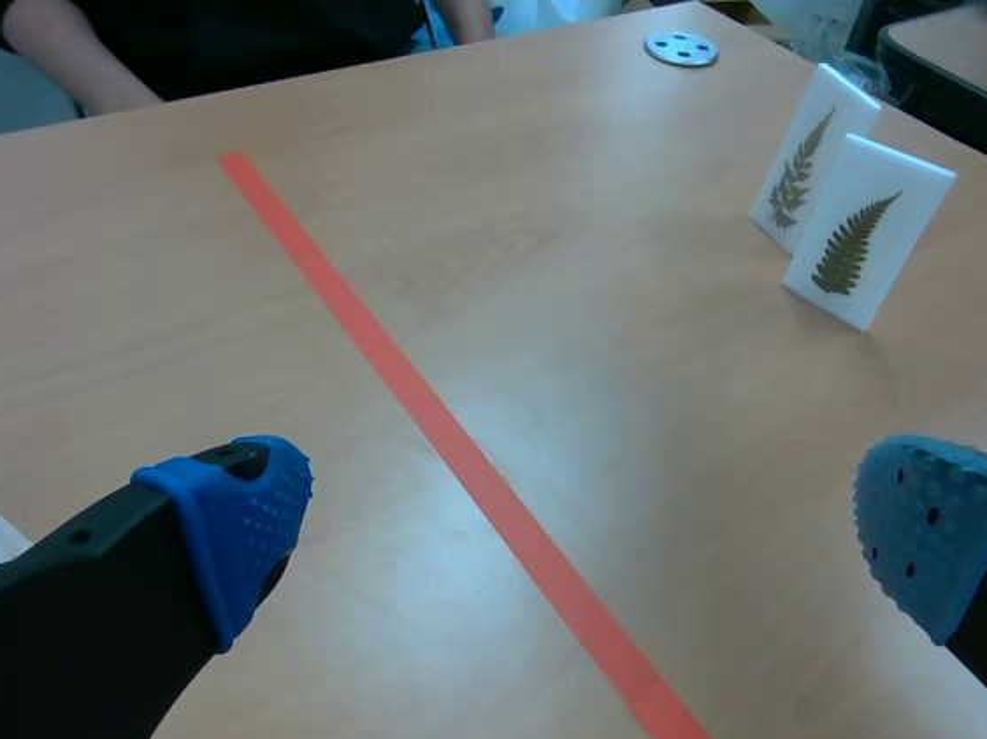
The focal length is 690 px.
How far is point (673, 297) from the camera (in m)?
0.432
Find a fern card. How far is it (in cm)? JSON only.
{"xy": [833, 109], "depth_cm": 41.9}
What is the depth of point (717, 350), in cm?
40.9
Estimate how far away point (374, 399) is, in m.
0.364
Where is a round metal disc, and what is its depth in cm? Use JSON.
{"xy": [677, 48], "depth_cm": 64.2}
